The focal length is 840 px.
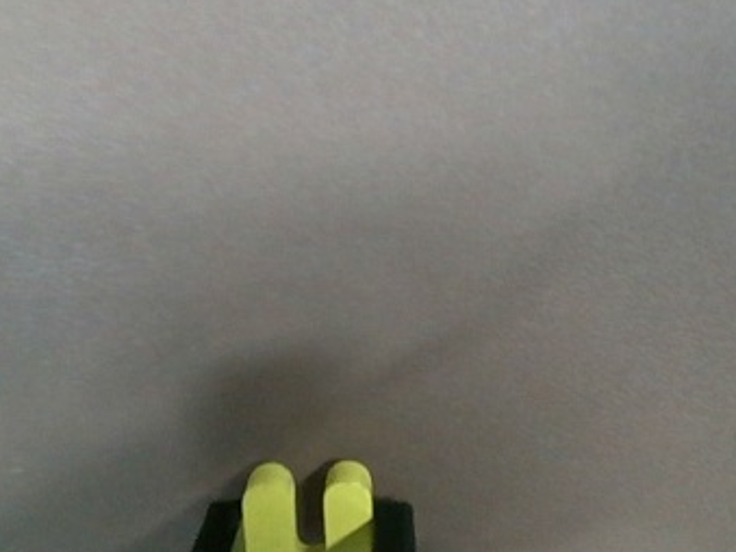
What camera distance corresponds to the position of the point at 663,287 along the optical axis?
0.495 feet

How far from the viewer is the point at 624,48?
0.458ft

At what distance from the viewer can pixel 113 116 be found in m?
0.14

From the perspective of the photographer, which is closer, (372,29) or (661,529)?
(372,29)

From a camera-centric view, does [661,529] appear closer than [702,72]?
No

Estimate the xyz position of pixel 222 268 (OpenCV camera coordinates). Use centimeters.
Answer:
(-2.6, -0.2, 15.2)

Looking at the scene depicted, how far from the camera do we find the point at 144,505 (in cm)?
16.5

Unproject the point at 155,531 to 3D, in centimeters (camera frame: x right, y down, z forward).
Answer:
(-4.2, 5.0, 16.6)

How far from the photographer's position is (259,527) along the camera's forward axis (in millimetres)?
150

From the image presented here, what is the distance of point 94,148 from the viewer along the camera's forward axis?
14.6cm

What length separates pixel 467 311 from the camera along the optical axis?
153 mm

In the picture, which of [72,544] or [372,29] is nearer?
[372,29]

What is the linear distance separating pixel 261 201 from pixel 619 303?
0.219 ft

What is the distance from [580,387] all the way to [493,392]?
0.053 ft

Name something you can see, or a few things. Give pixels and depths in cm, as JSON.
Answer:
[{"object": "yellow letter", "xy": [272, 535], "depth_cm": 15.0}]

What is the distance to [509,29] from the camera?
13.9 cm

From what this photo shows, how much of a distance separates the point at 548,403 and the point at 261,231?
62 millimetres

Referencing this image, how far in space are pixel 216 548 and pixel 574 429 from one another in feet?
0.22
